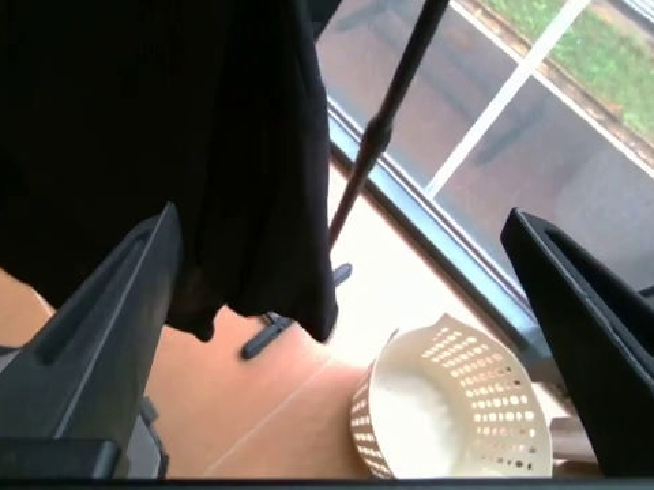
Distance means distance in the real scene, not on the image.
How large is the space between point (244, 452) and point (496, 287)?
85.2 centimetres

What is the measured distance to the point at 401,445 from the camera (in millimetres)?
1134

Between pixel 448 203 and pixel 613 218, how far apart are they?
1.513 ft

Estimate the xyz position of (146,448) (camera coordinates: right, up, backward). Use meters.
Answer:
(-0.354, -0.400, -0.843)

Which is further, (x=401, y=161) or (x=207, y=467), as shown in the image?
(x=401, y=161)

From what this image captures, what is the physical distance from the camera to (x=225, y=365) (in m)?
1.15

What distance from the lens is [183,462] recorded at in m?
1.03

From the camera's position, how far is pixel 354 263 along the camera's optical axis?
1.34 meters

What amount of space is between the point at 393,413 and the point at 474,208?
0.66 m

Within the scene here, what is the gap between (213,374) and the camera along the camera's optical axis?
1.13 metres

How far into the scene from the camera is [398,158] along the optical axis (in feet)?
4.80

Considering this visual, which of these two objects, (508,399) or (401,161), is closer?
(508,399)

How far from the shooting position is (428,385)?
121.4 centimetres

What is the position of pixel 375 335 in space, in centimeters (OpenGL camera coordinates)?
(13.8, -26.1, -127.0)

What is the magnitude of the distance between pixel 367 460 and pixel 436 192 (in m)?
0.83

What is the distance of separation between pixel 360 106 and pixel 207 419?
102.3cm

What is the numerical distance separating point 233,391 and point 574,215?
992 mm

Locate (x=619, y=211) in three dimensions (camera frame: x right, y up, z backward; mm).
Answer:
(693, 79, -1062)

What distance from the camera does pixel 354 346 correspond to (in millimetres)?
1246

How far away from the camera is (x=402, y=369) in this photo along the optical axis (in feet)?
3.92
